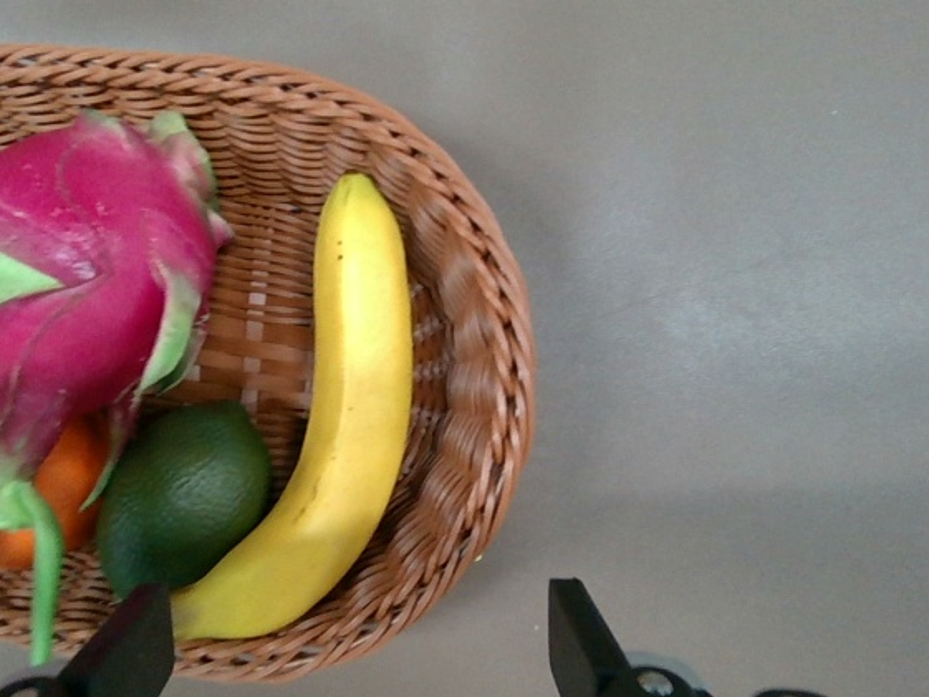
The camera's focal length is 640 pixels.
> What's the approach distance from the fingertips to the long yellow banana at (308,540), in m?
~0.080 m
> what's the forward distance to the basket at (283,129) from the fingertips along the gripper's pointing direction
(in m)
~0.118 m
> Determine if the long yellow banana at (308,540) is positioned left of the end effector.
Yes
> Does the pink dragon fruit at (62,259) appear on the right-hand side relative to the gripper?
No
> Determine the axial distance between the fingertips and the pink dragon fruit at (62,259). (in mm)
~67 mm
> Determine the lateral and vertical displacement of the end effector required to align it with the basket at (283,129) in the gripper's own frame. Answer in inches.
1.5 in left, 5.6 in up
